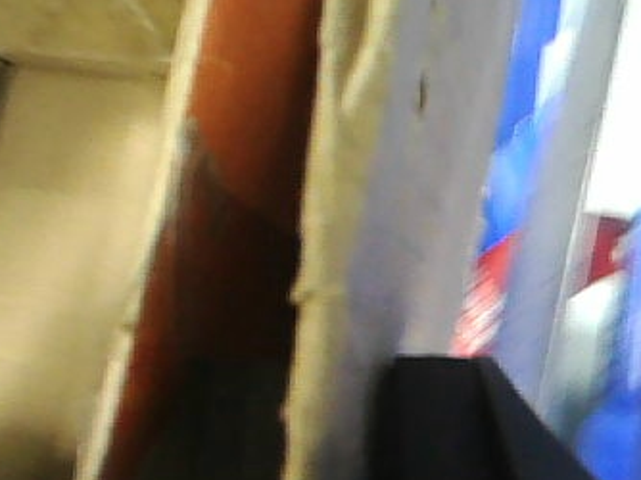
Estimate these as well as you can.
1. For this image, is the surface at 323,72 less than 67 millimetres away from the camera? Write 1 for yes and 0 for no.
0
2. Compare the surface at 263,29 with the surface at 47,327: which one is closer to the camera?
the surface at 263,29
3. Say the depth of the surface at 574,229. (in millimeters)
534 millimetres
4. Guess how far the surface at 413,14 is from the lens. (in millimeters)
95 millimetres
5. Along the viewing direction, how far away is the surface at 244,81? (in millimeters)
120 millimetres
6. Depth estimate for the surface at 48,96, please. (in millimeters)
287 millimetres
